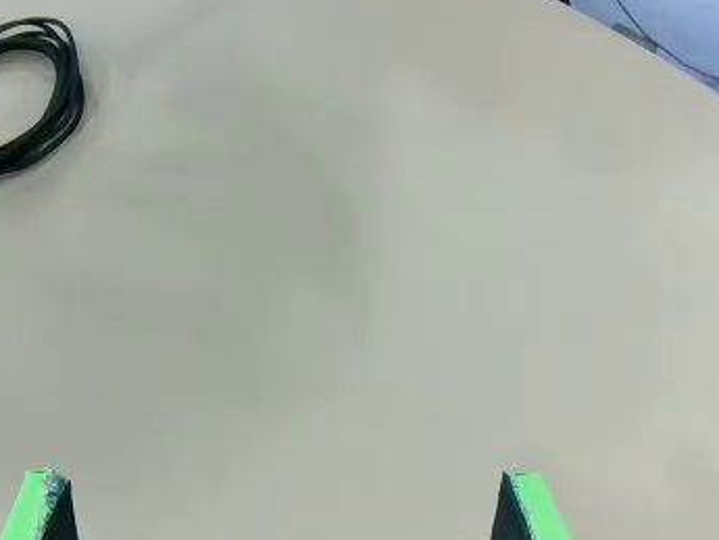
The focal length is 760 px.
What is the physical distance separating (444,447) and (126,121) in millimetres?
301

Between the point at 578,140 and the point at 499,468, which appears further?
the point at 578,140

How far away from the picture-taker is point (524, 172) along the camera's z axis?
1.555 feet

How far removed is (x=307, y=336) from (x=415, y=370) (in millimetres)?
65

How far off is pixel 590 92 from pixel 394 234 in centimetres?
17.5

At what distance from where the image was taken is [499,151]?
48.0 centimetres

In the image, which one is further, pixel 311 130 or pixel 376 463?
pixel 311 130

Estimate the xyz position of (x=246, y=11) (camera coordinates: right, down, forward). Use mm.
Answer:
(-79, -191, 530)

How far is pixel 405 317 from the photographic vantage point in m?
0.439

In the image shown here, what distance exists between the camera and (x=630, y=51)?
0.512 m

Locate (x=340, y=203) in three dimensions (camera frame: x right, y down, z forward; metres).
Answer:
(-0.011, -0.041, 0.468)

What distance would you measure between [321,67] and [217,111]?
3.06 inches

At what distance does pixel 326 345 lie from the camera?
433mm

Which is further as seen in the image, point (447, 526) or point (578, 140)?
point (578, 140)

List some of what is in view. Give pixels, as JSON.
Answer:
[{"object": "cable", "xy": [3, 92]}]

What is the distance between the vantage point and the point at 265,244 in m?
0.458

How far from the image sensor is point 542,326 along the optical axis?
0.436 metres

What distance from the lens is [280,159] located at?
48.1 centimetres
